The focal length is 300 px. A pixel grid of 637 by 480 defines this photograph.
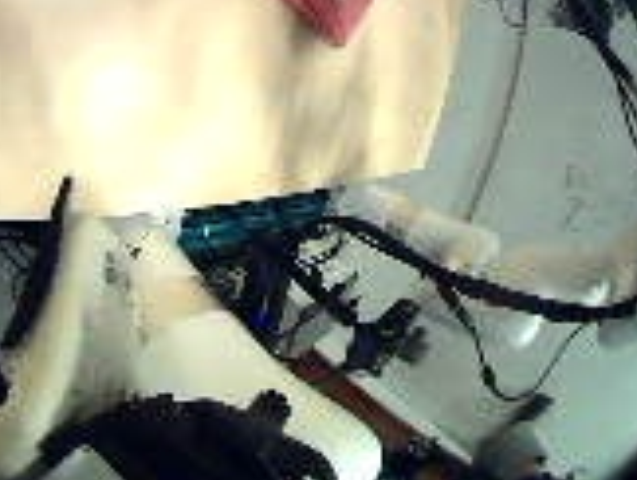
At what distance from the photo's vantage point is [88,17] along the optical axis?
4.65 inches

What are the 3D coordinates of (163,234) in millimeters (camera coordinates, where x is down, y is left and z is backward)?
(2, 148, -275)

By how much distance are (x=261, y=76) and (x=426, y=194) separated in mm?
1197

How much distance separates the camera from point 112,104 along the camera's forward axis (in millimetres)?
172

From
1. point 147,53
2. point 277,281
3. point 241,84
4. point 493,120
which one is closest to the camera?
point 147,53

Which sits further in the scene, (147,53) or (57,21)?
(147,53)

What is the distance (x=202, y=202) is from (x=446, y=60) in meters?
0.729

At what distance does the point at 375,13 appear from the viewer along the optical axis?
0.361 m

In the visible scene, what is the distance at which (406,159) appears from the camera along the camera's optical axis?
0.738m

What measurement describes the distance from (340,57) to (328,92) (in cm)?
5.1

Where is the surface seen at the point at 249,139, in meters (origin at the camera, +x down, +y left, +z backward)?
(-0.106, 0.072, -0.306)

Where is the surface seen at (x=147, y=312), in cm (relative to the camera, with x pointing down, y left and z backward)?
(6.2, 11.8, -20.5)

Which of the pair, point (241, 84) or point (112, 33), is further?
point (241, 84)

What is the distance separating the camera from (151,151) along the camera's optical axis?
0.734 feet

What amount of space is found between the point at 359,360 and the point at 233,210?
10.18 inches

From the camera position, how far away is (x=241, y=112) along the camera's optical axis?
0.276 m

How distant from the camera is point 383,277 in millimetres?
1562

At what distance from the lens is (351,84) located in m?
0.401

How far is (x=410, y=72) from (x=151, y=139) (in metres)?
0.523

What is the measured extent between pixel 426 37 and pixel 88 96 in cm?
64.2

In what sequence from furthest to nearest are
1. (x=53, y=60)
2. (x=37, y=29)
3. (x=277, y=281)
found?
(x=277, y=281) → (x=53, y=60) → (x=37, y=29)

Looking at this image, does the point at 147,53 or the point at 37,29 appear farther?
the point at 147,53

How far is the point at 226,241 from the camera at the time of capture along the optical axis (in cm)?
45.7
